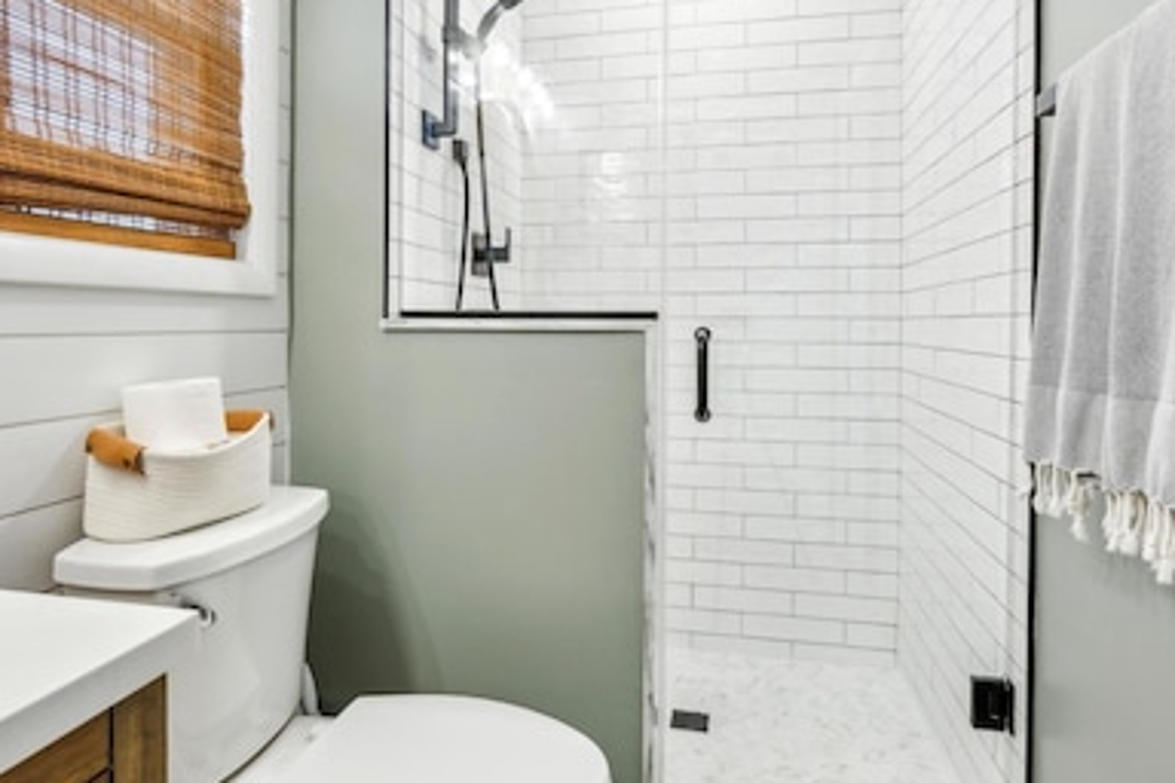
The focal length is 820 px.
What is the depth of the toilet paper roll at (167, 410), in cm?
128.9
